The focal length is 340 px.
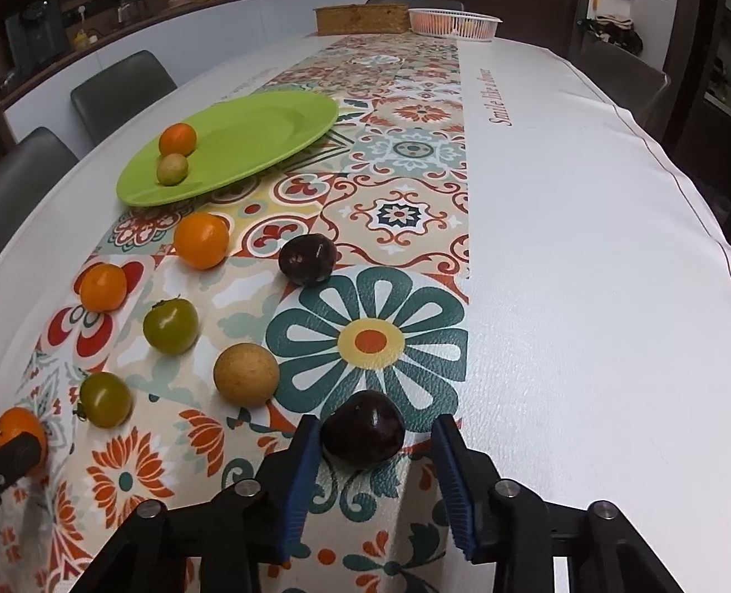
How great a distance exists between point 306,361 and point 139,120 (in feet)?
2.014

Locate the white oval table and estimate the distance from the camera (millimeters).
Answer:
(622,282), 167 millimeters

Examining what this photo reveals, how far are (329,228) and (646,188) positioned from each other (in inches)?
11.94

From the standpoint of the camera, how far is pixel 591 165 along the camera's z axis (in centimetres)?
25.6

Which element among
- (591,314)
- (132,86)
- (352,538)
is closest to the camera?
(352,538)

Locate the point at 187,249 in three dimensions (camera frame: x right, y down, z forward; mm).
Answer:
(-99, -28, 172)

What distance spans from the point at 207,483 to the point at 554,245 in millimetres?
222

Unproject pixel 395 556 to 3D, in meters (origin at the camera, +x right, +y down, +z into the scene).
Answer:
(0.010, 0.091, 0.095)

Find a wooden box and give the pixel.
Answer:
(361,18)

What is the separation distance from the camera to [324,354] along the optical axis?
148 mm

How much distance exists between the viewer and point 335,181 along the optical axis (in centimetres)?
23.4

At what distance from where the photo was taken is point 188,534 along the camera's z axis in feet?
0.194

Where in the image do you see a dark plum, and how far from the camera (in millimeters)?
(364, 433), 106 millimeters

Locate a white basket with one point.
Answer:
[453, 24]

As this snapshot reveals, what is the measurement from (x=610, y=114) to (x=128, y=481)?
661 mm

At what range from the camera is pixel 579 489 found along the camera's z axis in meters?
0.102

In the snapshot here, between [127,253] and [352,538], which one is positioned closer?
[352,538]

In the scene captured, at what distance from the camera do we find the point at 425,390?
0.444ft

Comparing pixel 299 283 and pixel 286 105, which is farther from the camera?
pixel 286 105

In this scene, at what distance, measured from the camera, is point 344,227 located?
201 millimetres

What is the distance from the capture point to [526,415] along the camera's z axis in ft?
0.409
